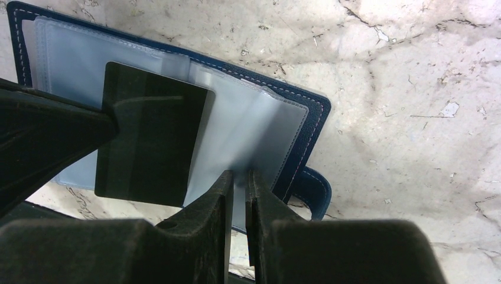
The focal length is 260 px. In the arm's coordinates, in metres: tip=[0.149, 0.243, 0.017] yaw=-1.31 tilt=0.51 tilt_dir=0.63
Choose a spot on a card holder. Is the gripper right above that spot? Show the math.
Card holder: pixel (305, 138)
Going straight down, the gripper lands at: (243, 169)
Error right in the image: about 0.034 m
Error up in the image: about 0.024 m
Image right, in the arm's axes = (cos(yaw), sin(yaw)) = (cos(-1.31), sin(-1.31)) = (0.258, -0.966)
Image up, in the arm's axes = (-sin(yaw), cos(yaw)) = (0.966, 0.258)
Move = error right * image right + error up * image up = 0.034 * (0.258, -0.966) + 0.024 * (0.966, 0.258) = (0.032, -0.027) m
New position = tip + move = (0.149, 0.243) + (0.032, -0.027) = (0.181, 0.216) m
Length of the move = sqrt(0.032^2 + (-0.027)^2) = 0.042 m
Lined up (within 0.02 m)? 0.042 >= 0.02, so no
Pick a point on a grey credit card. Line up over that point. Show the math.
Grey credit card: pixel (153, 103)
Going straight down, the gripper lands at: (243, 169)
Error right in the image: about -0.043 m
Error up in the image: about 0.043 m
Image right, in the arm's axes = (cos(yaw), sin(yaw)) = (cos(-1.31), sin(-1.31)) = (0.258, -0.966)
Image up, in the arm's axes = (-sin(yaw), cos(yaw)) = (0.966, 0.258)
Move = error right * image right + error up * image up = -0.043 * (0.258, -0.966) + 0.043 * (0.966, 0.258) = (0.030, 0.053) m
New position = tip + move = (0.149, 0.243) + (0.030, 0.053) = (0.179, 0.296) m
Length of the move = sqrt(0.030^2 + 0.053^2) = 0.061 m
Lined up before moving (within 0.02 m)? 0.061 >= 0.02, so no
